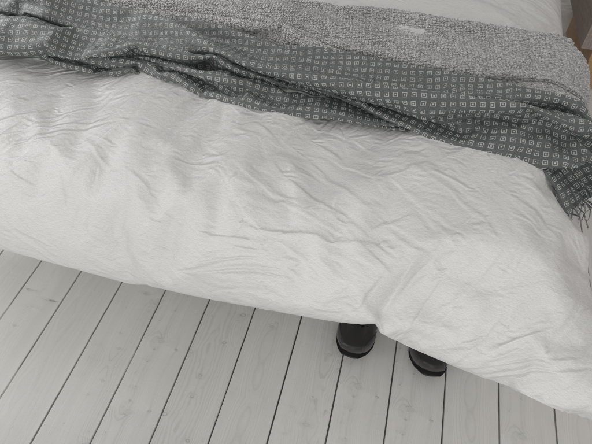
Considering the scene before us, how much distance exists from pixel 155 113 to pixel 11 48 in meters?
0.49

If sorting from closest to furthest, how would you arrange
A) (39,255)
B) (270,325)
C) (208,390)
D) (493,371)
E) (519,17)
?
(493,371)
(39,255)
(208,390)
(270,325)
(519,17)

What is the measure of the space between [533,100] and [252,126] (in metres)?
0.69

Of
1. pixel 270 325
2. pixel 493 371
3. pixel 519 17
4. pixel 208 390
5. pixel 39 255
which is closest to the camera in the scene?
pixel 493 371

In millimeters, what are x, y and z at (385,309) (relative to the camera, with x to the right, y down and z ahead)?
(195, 190, 1117)

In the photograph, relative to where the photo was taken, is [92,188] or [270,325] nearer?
[92,188]

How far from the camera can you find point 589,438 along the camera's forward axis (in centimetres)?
132

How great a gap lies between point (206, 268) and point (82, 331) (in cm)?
58

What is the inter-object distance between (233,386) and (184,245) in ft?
1.51

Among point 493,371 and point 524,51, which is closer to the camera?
point 493,371

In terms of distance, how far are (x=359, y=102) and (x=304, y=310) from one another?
559 millimetres

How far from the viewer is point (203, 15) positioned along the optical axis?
1541mm

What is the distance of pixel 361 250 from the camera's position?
3.60 feet

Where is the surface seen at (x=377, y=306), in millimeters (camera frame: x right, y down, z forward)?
(177, 183, 1109)

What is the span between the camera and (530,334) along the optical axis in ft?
3.42

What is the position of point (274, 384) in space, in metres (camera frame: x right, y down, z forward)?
(-0.06, 0.44, 1.40)

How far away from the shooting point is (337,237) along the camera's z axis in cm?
112

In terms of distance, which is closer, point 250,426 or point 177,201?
point 177,201

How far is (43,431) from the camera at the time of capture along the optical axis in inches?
51.5

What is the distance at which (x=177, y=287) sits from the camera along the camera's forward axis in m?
1.21

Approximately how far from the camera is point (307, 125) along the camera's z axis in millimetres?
1331

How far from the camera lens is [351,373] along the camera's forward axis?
1426mm

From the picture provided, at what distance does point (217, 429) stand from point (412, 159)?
84 cm
